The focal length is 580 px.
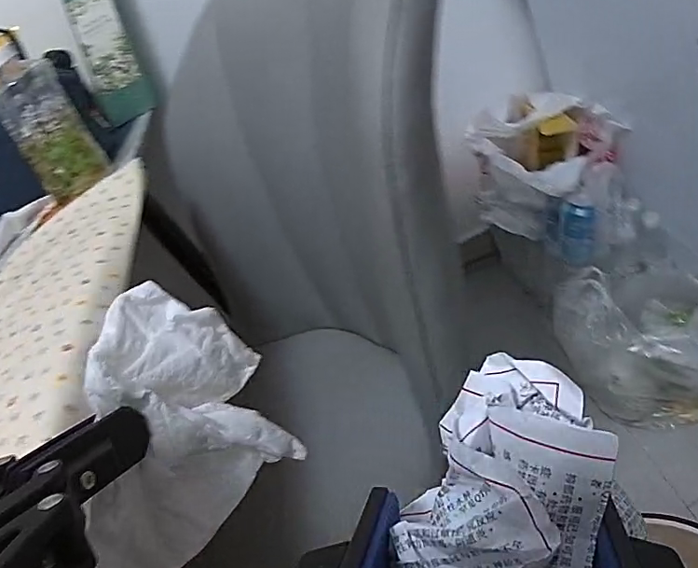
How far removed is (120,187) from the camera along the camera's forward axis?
58.8 centimetres

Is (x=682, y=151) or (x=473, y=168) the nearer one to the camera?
(x=682, y=151)

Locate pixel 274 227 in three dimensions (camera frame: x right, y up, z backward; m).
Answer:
(-0.091, 0.068, -0.685)

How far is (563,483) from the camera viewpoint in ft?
0.31

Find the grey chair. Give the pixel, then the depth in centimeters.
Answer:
[318, 159], 58.2 centimeters

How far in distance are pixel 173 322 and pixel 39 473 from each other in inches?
3.12

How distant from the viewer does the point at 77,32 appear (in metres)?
0.86

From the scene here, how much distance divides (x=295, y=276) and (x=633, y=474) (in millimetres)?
620

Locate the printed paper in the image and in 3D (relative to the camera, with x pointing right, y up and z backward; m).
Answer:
(512, 505), at (0.030, -0.041, -0.098)

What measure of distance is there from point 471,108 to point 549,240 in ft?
1.26

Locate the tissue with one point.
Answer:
(176, 354)

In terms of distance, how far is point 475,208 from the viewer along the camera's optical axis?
1.31 metres

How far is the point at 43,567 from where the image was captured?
9.8cm

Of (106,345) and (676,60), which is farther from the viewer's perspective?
(676,60)

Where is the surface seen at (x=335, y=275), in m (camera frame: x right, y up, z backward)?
(-0.016, 0.010, -0.666)

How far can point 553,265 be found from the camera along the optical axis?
3.248 ft

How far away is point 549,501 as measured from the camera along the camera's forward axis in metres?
0.10

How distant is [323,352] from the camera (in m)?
0.70

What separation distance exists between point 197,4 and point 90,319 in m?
0.78

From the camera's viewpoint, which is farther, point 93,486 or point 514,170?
point 514,170
